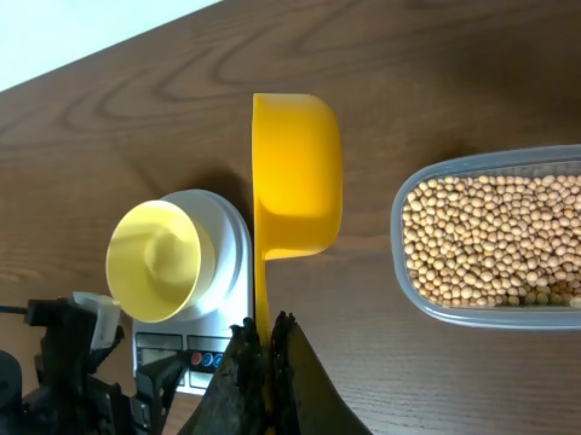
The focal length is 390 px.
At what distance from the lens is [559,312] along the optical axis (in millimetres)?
264

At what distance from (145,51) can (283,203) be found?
0.541 metres

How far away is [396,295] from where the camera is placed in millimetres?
368

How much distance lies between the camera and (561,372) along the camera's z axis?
1.036 ft

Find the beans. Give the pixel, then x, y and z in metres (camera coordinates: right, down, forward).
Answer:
[513, 236], at (0.161, 0.014, 0.299)

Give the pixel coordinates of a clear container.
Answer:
(502, 317)

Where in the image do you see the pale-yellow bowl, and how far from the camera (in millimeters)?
(154, 261), 419 millimeters

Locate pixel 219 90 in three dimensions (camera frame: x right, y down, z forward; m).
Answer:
(-0.089, -0.160, 0.484)

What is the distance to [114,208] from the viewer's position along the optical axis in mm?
518

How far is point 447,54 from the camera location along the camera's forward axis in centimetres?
38.8

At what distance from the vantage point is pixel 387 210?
1.259ft

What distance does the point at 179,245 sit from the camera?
1.369 ft

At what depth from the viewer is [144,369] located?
330 mm

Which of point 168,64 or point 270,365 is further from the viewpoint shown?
point 168,64

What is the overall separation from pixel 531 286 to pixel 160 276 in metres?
0.337

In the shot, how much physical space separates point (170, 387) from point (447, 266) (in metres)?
0.266

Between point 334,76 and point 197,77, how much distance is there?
0.606 ft

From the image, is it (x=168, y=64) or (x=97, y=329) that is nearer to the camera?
(x=97, y=329)

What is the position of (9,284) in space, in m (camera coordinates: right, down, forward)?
(-0.442, 0.106, 0.577)

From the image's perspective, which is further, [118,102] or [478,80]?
[118,102]
